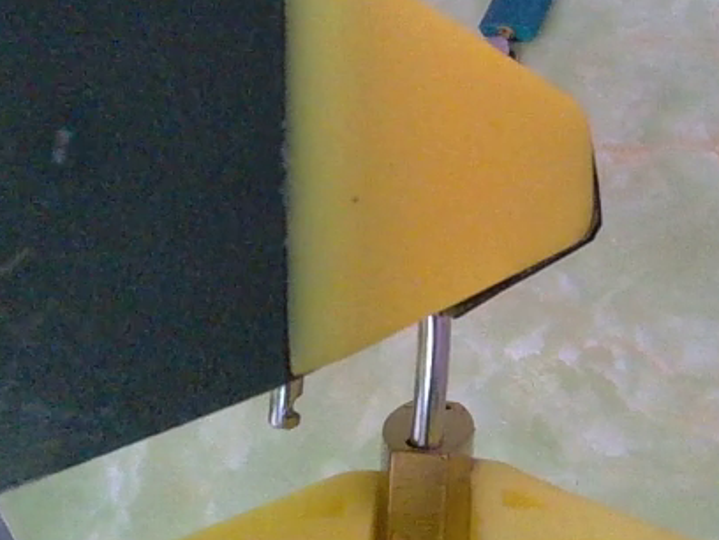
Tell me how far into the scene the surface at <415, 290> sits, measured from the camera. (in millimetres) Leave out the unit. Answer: 60
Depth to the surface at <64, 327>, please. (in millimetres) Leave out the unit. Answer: 58
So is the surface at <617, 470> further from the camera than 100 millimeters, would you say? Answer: Yes
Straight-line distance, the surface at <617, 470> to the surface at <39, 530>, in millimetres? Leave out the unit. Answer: 241
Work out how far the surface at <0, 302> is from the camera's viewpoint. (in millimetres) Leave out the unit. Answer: 58
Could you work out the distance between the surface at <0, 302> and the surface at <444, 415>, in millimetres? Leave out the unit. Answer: 54
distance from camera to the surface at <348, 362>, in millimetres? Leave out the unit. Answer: 254
